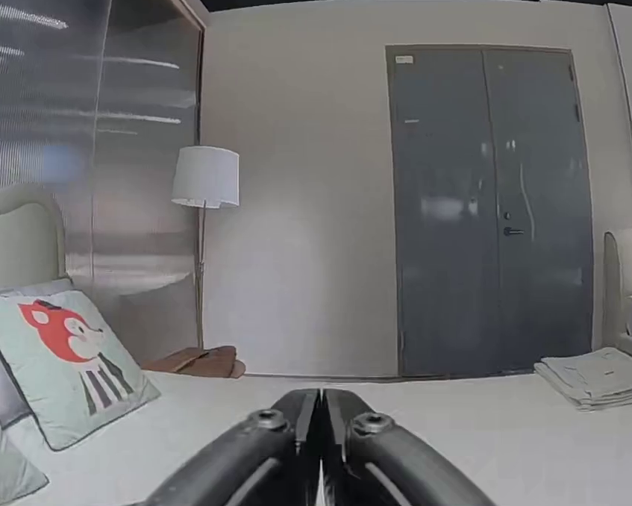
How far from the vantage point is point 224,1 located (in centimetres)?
290.6

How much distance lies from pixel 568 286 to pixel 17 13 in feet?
11.266

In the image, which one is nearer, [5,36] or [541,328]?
[5,36]

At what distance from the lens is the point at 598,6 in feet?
8.224

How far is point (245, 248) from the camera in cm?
289.9

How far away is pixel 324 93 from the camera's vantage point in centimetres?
281.5

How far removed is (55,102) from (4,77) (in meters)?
0.301

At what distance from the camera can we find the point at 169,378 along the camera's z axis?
1305 millimetres

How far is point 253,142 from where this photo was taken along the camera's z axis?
2884 millimetres

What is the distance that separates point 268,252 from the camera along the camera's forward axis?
2882mm

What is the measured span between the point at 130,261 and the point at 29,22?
123.1cm

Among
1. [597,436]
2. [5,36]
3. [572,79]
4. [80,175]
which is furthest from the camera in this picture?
[572,79]

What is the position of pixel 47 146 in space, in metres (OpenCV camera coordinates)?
(-1.053, -0.393, 1.409)

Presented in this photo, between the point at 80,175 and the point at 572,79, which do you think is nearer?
the point at 80,175

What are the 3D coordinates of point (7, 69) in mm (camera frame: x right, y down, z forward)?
(-1103, -617, 1145)

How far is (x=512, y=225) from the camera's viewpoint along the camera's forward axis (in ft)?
8.792

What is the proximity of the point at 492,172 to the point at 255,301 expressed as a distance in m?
1.847

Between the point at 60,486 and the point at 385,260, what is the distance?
2398 millimetres

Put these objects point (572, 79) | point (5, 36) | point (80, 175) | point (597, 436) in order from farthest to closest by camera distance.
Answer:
point (572, 79) > point (80, 175) > point (5, 36) > point (597, 436)

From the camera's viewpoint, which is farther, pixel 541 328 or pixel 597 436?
pixel 541 328

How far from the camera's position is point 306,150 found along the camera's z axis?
284.0 cm

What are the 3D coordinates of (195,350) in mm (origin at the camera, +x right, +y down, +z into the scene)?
(-571, 468, 1944)

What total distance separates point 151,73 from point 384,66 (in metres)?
1.579
